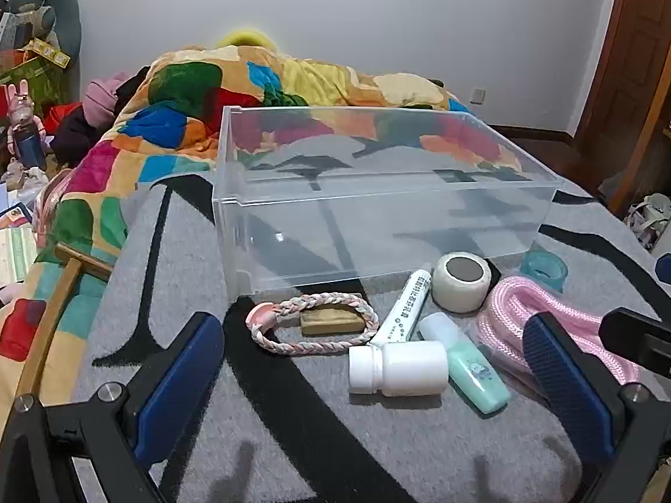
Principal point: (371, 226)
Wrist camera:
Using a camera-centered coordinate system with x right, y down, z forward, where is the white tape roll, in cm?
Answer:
(5.5, 4.3, 22.0)
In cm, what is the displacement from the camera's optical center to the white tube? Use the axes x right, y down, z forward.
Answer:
(2.0, 5.7, 21.5)
